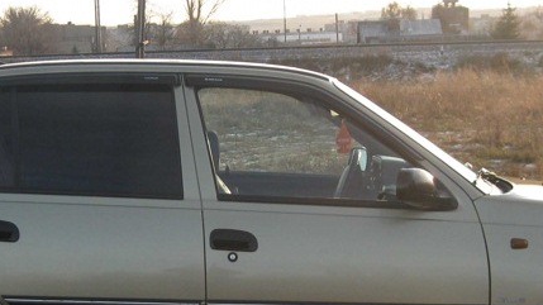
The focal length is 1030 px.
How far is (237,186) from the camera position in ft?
15.6

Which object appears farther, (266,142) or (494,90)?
(494,90)

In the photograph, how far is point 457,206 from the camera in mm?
4564

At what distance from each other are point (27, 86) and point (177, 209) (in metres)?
0.93

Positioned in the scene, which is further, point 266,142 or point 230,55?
point 230,55

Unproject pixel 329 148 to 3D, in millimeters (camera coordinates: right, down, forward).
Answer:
(284, -18, 5039)

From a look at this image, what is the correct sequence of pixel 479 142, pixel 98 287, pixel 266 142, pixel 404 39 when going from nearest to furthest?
pixel 98 287 < pixel 266 142 < pixel 479 142 < pixel 404 39

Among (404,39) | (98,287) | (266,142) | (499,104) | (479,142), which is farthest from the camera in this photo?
(404,39)

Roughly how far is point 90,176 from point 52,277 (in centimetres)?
48

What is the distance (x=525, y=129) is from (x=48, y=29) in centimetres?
5380

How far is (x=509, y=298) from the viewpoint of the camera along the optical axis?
4513 mm

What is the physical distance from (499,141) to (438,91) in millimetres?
7746

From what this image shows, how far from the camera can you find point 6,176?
14.9 feet

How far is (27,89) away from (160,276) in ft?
3.55

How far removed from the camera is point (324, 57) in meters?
45.2

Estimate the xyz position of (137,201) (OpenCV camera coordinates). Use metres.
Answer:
(-0.59, 0.22, 4.48)

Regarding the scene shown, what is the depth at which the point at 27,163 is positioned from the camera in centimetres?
457

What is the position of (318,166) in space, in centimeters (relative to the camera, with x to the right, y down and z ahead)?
(23, 7, 514)

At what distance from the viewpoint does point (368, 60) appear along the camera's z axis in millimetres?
44011

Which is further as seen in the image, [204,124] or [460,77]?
[460,77]

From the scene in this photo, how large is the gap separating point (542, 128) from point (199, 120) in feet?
47.5

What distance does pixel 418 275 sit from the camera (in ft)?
14.7

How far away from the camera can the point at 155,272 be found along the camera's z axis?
14.4 feet
